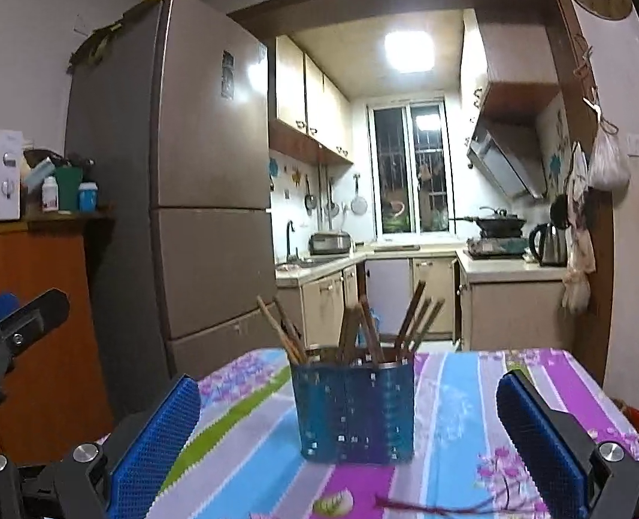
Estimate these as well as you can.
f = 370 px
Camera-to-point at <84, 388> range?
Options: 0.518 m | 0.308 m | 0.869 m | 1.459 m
0.869 m

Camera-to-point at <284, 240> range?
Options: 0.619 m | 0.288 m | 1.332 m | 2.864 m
2.864 m

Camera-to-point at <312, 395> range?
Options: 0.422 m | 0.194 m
0.422 m

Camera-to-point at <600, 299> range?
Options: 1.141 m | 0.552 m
1.141 m

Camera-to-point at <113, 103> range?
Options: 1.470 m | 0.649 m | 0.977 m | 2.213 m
0.977 m

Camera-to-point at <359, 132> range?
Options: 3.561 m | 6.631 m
3.561 m

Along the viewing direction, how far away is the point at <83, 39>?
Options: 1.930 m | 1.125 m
1.125 m

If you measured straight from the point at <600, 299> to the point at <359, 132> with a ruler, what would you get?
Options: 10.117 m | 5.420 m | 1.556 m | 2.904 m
2.904 m

